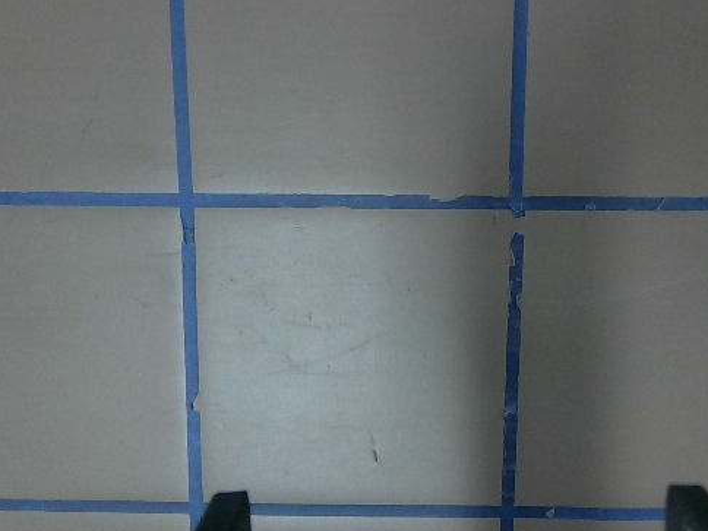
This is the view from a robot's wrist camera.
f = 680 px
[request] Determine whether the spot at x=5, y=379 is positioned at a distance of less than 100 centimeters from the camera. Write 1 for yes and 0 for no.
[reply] 1
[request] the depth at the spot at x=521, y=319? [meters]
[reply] Around 0.495 meters.
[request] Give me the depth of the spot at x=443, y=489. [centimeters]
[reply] Around 51.9 centimeters.
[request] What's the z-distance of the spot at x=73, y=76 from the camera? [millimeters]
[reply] Around 493 millimeters.
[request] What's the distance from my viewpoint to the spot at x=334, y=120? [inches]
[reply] Around 19.1 inches.
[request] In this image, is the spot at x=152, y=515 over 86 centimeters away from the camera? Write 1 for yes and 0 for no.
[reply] 0
